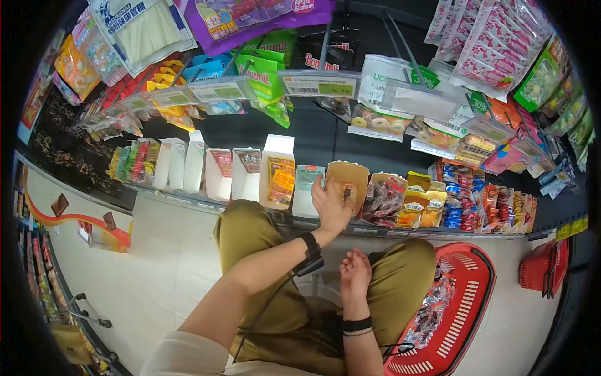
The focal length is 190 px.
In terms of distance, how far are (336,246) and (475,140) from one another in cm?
59.5

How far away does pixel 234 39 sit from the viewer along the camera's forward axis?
0.596 ft

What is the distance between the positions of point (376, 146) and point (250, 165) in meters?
0.45

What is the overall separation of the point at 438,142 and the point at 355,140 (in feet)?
1.18

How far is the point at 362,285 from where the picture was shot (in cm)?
35.0

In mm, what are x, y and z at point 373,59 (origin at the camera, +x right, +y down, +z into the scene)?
(99, -191, 229)

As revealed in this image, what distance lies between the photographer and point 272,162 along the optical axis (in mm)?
586

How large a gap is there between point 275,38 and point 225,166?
45.8cm

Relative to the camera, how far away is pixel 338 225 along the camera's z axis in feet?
1.33

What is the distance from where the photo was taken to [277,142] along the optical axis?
20.70 inches

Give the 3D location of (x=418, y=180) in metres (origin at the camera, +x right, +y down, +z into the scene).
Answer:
(0.318, -0.021, 0.486)

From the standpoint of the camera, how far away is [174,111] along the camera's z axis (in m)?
0.32

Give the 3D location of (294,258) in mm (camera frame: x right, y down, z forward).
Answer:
(-24, 129, 337)

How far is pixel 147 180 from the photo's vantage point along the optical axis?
1.976 ft

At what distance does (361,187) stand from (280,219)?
28.4cm

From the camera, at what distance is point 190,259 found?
2.488 ft

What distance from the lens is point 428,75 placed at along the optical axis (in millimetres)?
226

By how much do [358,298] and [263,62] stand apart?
467 mm
